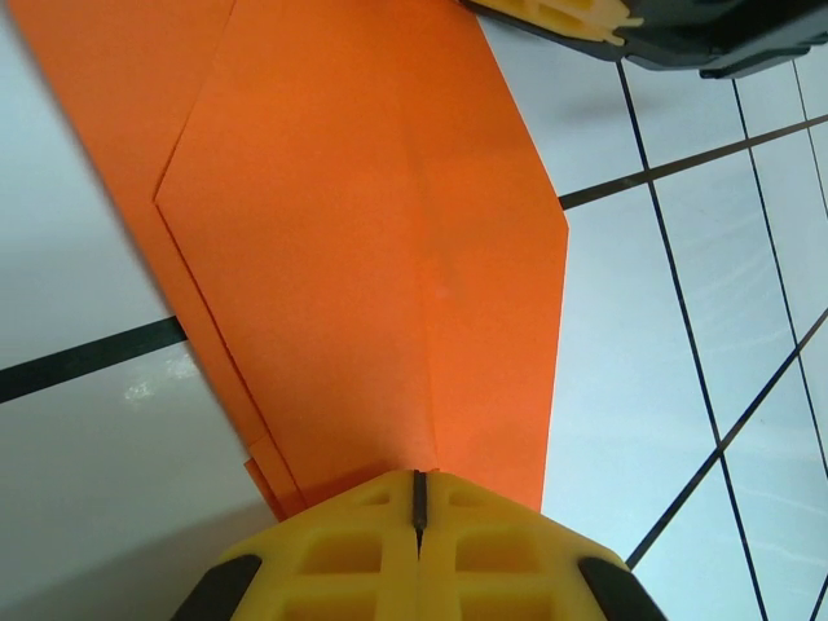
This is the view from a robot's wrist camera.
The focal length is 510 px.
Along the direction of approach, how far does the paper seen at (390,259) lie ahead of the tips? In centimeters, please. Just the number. 2.7
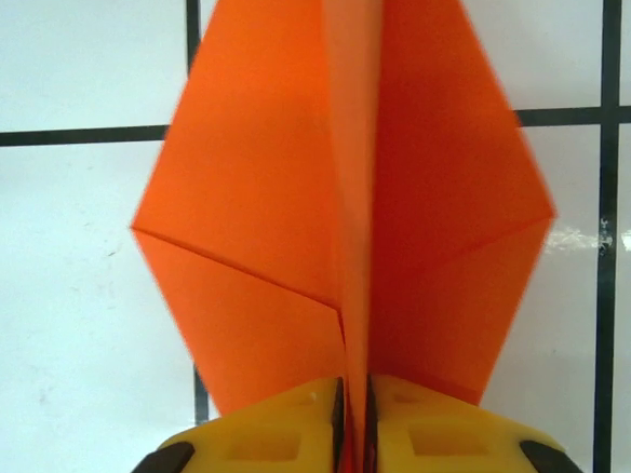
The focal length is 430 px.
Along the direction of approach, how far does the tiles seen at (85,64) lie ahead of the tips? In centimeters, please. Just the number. 5.6
